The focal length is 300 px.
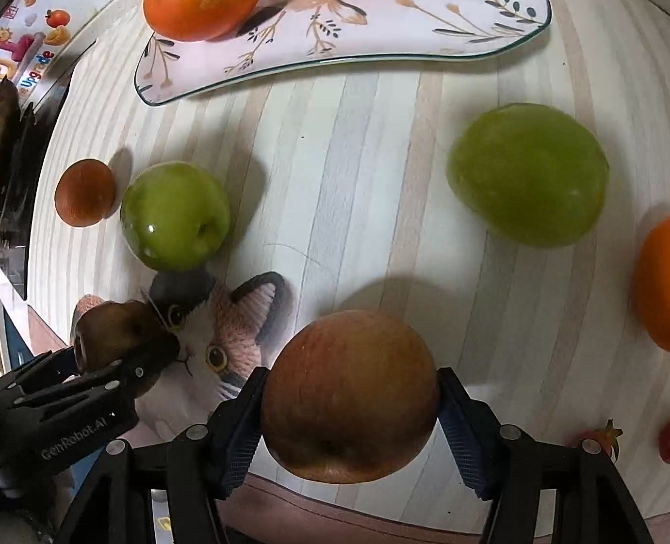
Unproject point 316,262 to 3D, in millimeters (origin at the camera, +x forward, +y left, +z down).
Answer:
(136, 9, -5)

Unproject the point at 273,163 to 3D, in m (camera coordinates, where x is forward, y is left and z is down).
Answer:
(0.144, 0.032, -0.055)

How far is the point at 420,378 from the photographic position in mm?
82

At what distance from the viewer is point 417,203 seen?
0.123 meters

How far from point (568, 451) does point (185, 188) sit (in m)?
0.164

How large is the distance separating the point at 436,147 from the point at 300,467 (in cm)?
13.5

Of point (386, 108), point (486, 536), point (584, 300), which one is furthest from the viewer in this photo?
point (386, 108)

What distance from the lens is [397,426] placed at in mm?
75

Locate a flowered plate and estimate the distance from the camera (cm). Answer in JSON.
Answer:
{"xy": [403, 39], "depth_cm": 11.6}

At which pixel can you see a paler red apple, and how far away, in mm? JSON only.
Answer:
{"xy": [349, 393], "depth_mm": 74}

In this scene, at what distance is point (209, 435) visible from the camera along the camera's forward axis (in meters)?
0.067

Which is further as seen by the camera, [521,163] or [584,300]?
[584,300]

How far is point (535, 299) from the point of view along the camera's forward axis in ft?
0.353

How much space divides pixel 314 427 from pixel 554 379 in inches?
4.33

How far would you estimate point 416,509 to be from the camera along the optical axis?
119 millimetres

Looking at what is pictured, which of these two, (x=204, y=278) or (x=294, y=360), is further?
(x=204, y=278)

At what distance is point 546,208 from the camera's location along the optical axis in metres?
0.074

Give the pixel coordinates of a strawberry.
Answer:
(604, 439)

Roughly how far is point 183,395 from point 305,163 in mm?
156

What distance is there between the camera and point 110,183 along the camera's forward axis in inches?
6.77
